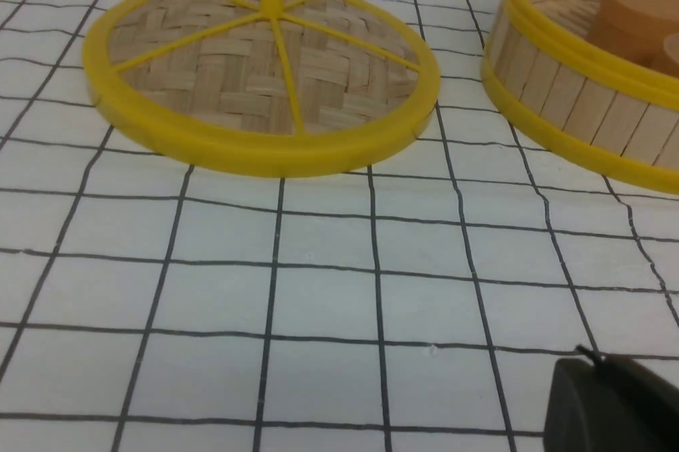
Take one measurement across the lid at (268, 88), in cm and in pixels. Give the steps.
Real span ≈ 21.4 cm
Edge pixels: (89, 88), (439, 88)
Span in the image = 439 - 89 = 350 px
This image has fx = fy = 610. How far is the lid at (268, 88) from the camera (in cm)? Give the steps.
Distance from the camera = focal length * real span / span in the image = 610 * 21.4 / 350 = 37.3 cm
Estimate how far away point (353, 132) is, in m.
0.352
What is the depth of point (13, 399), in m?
0.228
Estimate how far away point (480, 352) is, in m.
0.273
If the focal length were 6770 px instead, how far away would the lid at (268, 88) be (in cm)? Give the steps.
Distance from the camera = focal length * real span / span in the image = 6770 * 21.4 / 350 = 413.9 cm
